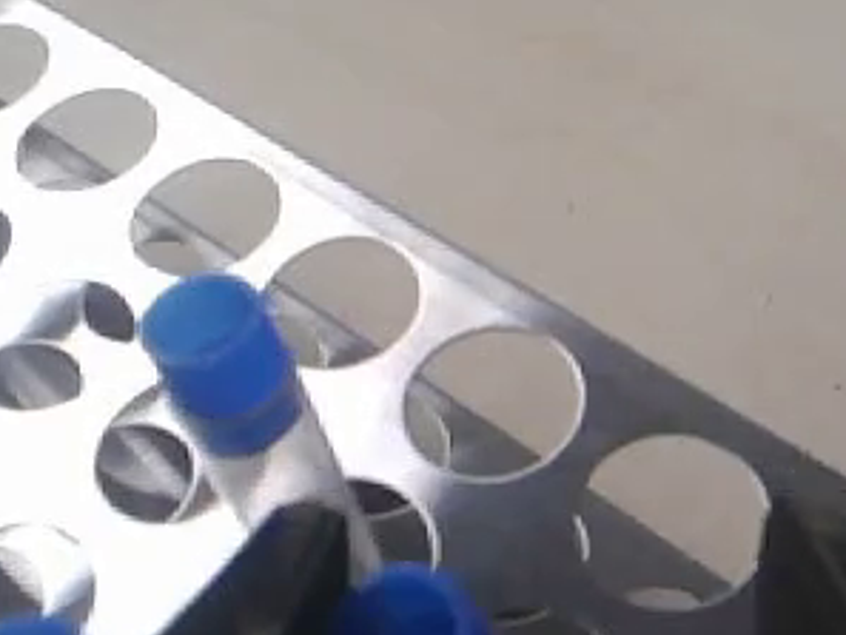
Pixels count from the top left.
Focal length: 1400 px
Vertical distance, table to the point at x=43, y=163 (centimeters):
7.4
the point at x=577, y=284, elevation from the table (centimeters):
0.0
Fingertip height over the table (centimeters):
11.1
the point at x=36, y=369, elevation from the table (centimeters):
7.8
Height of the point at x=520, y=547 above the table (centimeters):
8.5
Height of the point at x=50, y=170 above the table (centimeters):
7.3
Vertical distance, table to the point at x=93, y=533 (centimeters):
8.3
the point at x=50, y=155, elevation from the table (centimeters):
7.4
